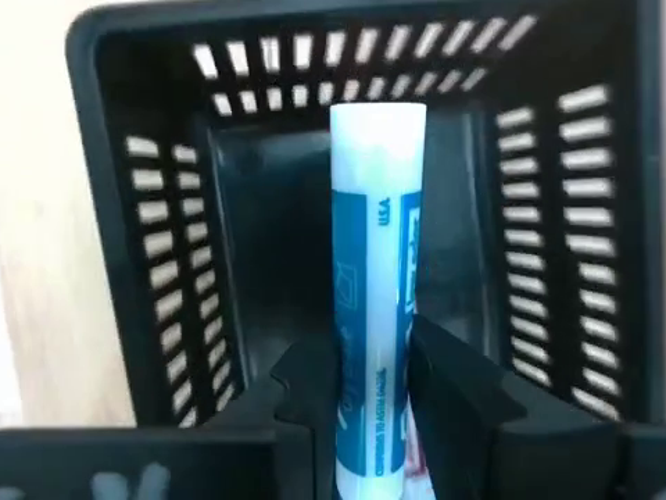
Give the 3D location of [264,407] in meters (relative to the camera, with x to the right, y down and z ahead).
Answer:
(-0.010, 0.022, 0.063)

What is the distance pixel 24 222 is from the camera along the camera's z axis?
131mm

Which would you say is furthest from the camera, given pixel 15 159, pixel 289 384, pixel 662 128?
pixel 15 159

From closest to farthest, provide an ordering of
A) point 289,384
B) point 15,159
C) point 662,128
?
1. point 289,384
2. point 662,128
3. point 15,159

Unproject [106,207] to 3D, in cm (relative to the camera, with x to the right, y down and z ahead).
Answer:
(-4.2, -0.8, 8.2)

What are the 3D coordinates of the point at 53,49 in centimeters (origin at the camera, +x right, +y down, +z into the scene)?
(-8.0, -5.7, 12.6)

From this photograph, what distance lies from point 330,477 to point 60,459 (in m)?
0.056

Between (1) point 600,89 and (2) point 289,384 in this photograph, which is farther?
(1) point 600,89

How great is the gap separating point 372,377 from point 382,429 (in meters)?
0.012

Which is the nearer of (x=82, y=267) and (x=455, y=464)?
(x=455, y=464)

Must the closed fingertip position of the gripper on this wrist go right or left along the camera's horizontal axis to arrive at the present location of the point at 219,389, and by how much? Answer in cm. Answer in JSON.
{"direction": "left", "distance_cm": 4.0}

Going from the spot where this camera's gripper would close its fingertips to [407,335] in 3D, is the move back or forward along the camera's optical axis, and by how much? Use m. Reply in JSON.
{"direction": "back", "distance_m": 0.017}

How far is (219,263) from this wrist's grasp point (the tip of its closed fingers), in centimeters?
5.1

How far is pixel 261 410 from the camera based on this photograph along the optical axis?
0.063 metres

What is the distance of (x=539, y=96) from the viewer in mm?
116

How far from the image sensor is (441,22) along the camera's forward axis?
9.4cm

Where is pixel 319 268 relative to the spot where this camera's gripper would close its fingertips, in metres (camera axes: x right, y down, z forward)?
(-0.013, -0.013, 0.032)

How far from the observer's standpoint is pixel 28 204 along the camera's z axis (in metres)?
0.131

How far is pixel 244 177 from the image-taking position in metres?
0.135

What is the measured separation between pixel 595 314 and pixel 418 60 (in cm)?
7.6

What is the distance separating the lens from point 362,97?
4.85 inches

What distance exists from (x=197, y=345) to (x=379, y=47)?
8.2 centimetres

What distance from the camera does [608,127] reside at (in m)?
0.103

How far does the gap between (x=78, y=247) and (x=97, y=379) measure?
1.64 inches

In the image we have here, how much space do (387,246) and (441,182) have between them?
6.6 cm

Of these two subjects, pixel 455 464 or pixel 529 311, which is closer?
pixel 455 464

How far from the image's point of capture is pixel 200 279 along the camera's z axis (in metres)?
0.118
